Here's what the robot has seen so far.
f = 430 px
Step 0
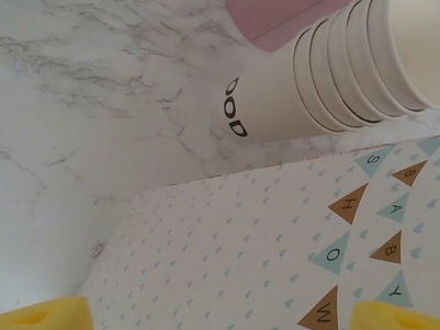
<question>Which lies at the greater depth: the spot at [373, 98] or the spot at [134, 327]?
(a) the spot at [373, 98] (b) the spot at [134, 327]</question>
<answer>(a)</answer>
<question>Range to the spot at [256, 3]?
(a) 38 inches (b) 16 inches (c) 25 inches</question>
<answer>(b)</answer>
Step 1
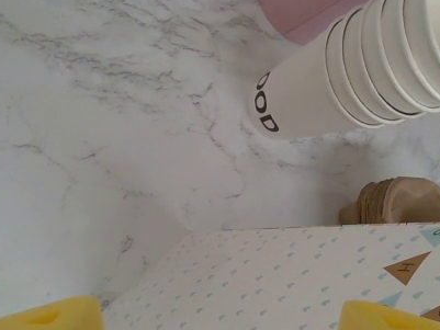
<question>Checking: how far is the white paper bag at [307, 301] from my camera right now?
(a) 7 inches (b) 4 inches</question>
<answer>(a)</answer>
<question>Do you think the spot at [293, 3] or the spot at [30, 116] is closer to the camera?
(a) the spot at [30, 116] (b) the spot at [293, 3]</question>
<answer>(a)</answer>
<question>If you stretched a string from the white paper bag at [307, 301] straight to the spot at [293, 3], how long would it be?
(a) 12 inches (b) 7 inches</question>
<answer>(a)</answer>
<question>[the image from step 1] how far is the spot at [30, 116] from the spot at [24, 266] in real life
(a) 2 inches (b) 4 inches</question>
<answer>(b)</answer>
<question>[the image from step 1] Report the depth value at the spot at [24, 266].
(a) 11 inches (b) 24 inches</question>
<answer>(a)</answer>
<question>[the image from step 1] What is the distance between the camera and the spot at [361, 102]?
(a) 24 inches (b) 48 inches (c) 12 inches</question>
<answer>(c)</answer>
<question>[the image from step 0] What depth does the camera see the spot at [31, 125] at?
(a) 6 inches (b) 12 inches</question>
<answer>(b)</answer>
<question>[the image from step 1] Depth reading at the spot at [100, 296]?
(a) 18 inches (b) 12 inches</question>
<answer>(b)</answer>
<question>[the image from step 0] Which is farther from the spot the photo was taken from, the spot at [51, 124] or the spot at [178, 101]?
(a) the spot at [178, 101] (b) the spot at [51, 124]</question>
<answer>(a)</answer>
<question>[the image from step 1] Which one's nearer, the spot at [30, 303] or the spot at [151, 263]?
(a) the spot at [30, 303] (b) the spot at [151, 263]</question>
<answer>(a)</answer>
